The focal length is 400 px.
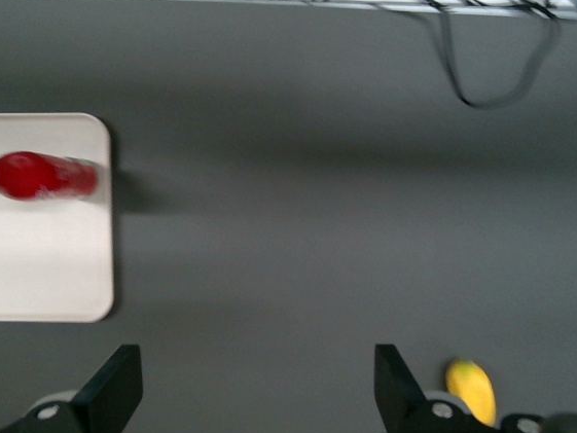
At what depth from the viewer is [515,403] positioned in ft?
1.76

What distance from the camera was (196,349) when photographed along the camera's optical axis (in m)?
0.52

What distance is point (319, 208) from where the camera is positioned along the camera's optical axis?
1.670 feet

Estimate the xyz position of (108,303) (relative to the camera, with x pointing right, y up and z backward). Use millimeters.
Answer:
(-235, -114, -509)

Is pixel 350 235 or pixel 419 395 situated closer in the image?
pixel 419 395

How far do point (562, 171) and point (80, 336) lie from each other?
664 mm

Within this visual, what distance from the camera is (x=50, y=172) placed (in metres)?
0.40

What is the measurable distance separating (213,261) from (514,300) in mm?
398

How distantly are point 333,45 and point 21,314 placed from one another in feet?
1.75

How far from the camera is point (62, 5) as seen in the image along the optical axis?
0.48 m

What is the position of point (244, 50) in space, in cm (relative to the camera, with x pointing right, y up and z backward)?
(-5.6, 20.8, -49.4)

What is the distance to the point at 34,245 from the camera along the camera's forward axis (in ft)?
1.66

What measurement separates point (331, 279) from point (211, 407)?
0.777 feet

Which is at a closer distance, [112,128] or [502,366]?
[112,128]

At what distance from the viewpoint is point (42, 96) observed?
0.49m

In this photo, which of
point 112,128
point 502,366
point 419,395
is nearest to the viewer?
point 419,395

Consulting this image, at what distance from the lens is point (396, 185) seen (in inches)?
20.07

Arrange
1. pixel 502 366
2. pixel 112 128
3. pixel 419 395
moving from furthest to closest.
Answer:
pixel 502 366
pixel 112 128
pixel 419 395

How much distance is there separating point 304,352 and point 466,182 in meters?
0.30

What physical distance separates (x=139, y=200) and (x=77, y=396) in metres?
0.42

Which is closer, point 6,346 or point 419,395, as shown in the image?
point 419,395

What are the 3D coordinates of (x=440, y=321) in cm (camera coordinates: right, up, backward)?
(20.0, -13.8, -52.4)

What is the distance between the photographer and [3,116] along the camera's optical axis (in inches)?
19.37
